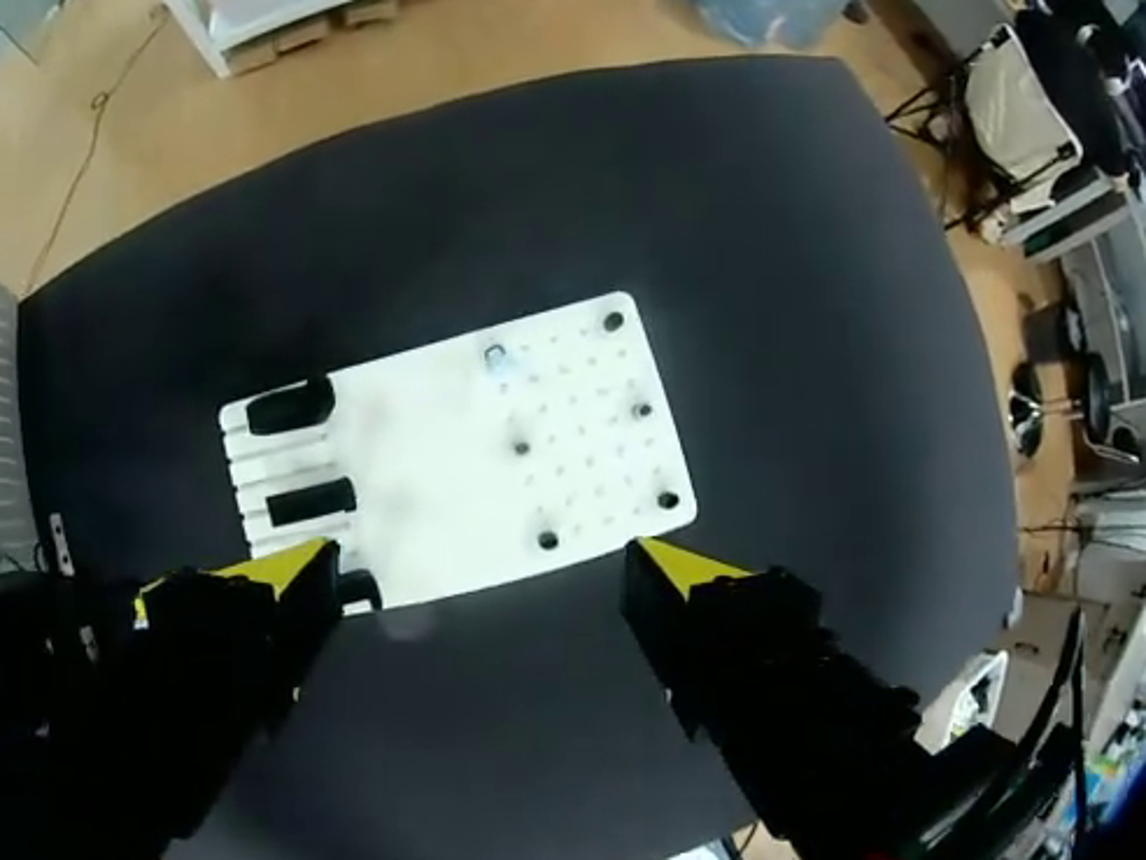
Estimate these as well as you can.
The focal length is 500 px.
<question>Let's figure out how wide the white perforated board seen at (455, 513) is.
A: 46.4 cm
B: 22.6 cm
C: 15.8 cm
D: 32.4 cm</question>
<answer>C</answer>
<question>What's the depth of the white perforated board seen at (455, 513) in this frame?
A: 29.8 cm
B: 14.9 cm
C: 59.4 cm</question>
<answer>A</answer>
